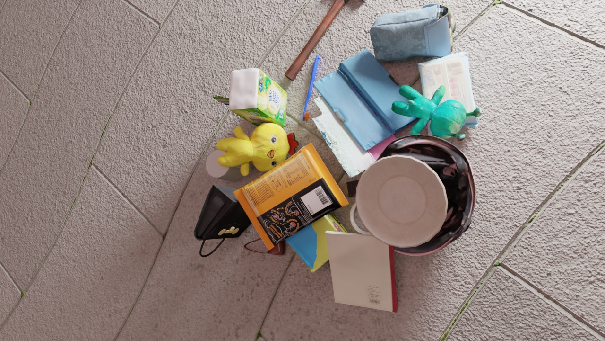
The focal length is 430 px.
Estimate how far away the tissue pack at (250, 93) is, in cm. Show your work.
Edge pixels: (230, 79), (285, 119)
Physical size parallel to the image plane ≈ 17.6 cm
Apparent size = √((285 - 230)² + (119 - 79)²) = 68 px
Depth = focal length · physical size / apparent size = 430 · 17.6 / 68 = 111.3 cm
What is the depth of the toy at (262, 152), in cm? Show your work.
Edge pixels: (218, 157), (297, 146)
Physical size parallel to the image plane ≈ 20.6 cm
Apparent size = √((297 - 218)² + (157 - 146)²) = 80 px
Depth = focal length · physical size / apparent size = 430 · 20.6 / 80 = 110.7 cm
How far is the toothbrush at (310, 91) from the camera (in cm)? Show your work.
Edge pixels: (317, 54), (304, 120)
Physical size parallel to the image plane ≈ 17.9 cm
Apparent size = √((317 - 304)² + (120 - 54)²) = 67 px
Depth = focal length · physical size / apparent size = 430 · 17.9 / 67 = 114.9 cm
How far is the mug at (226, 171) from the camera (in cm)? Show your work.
Edge pixels: (205, 166), (239, 166)
Physical size parallel to the image plane ≈ 9.2 cm
Apparent size = 239 - 205 = 34 px
Depth = focal length · physical size / apparent size = 430 · 9.2 / 34 = 116.4 cm
